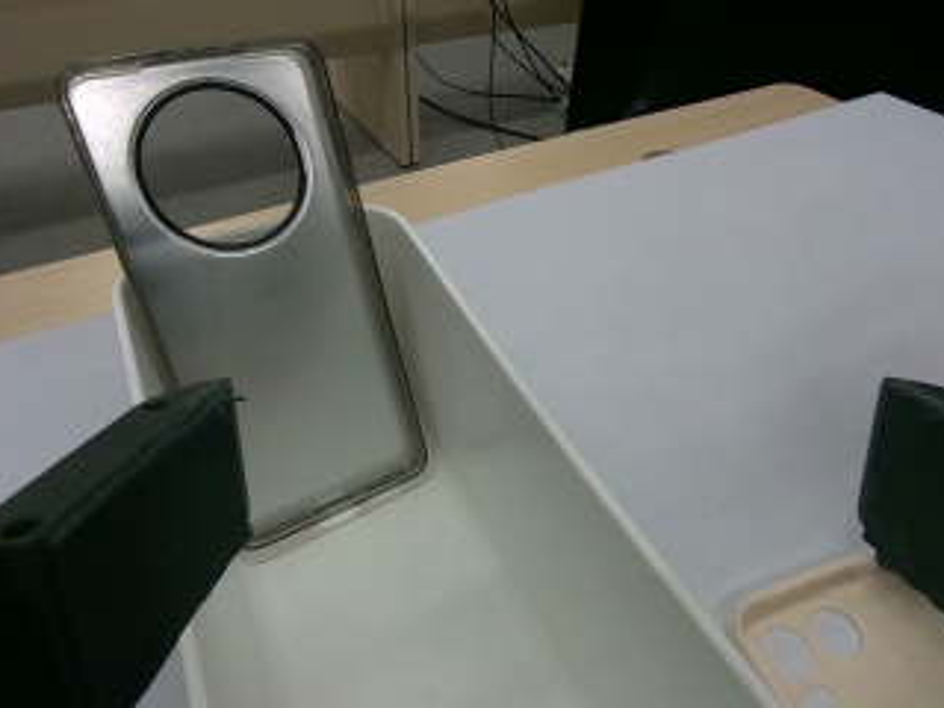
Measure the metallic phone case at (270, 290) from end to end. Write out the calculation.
Actual size ~ 16.4 cm
Edges: (182, 54), (351, 504)
Size in pixels = sqrt((351 - 182)**2 + (504 - 54)**2) = 481 px
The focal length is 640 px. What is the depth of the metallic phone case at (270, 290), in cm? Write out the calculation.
Distance from the camera = focal length * actual size / size in pixels = 640 * 16.4 / 481 = 21.8 cm
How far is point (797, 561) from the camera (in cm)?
23.9
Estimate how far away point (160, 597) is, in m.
0.07
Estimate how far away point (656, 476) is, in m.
0.27
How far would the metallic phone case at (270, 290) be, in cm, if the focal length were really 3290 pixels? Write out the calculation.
Distance from the camera = focal length * actual size / size in pixels = 3290 * 16.4 / 481 = 112.2 cm
